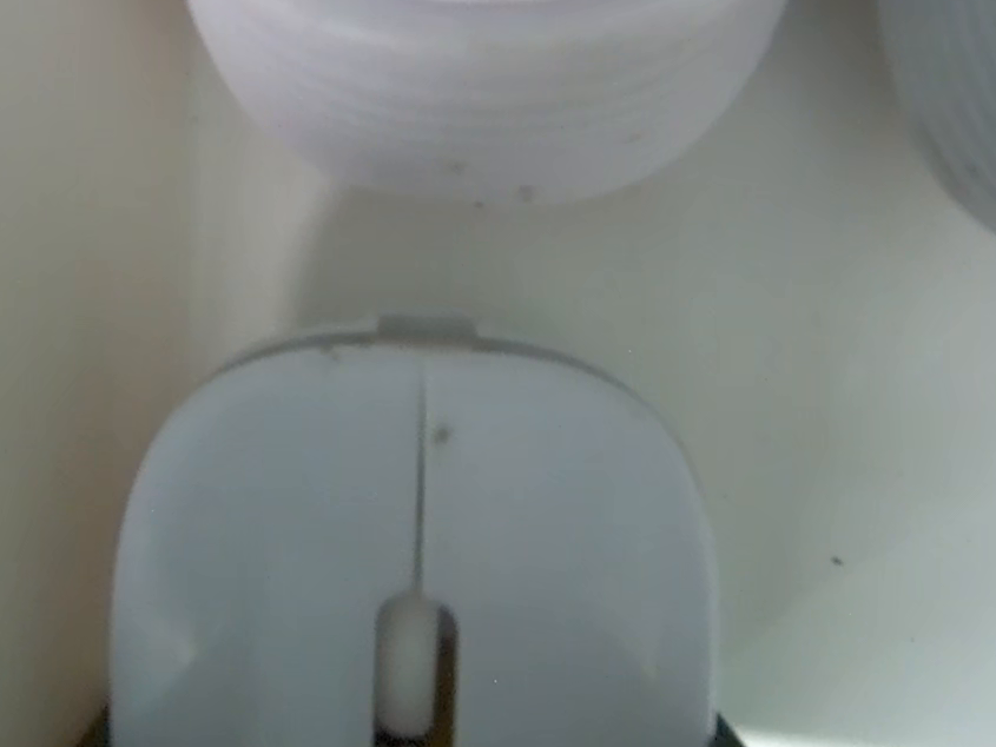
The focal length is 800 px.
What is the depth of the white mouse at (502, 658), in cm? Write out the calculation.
Real size ≈ 5.6 cm
Edge pixels: (111, 658), (713, 658)
Size in pixels = 713 − 111 = 602 px
Distance = focal length × real size / size in pixels = 800 × 5.6 / 602 = 7.4 cm
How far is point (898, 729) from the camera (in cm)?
10.2
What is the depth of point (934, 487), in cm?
9.3
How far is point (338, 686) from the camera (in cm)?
7.3
